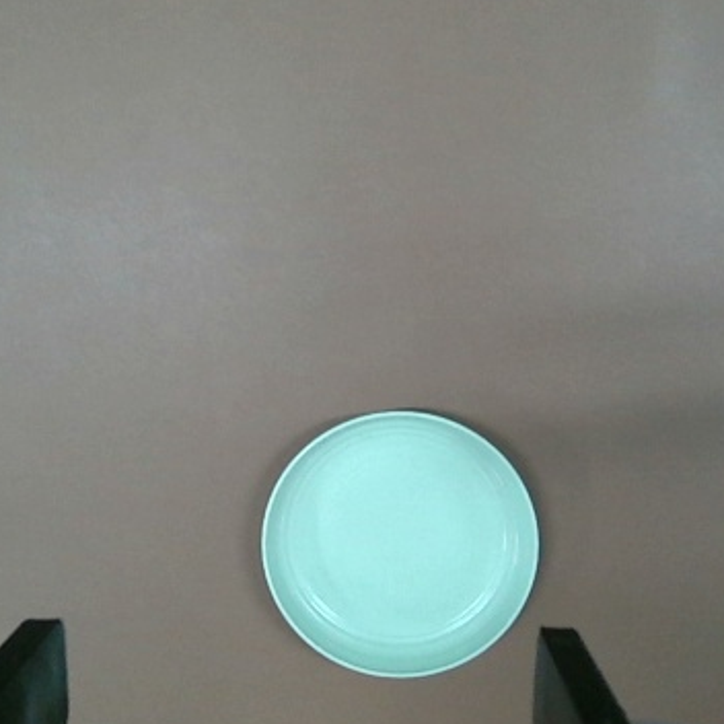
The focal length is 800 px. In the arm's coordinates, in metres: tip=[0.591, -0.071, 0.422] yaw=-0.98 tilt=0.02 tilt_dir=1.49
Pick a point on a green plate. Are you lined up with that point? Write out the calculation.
Green plate: pixel (400, 544)
Going straight down, the gripper lands at: (351, 405)
Error right in the image ~ 0.034 m
Error up in the image ~ -0.105 m
Image right, in the arm's axes = (cos(yaw), sin(yaw)) = (cos(-0.98), sin(-0.98)) = (0.557, -0.830)
Image up, in the arm's axes = (-sin(yaw), cos(yaw)) = (0.830, 0.557)
Move = error right * image right + error up * image up = 0.034 * (0.557, -0.830) + (-0.105) * (0.830, 0.557) = (-0.068, -0.087) m
New position = tip + move = (0.591, -0.071) + (-0.068, -0.087) = (0.523, -0.158) m
Distance to move = sqrt((-0.068)**2 + (-0.087)**2) = 0.110 m
Lined up (within 0.02 m)? 0.110 >= 0.02, so no
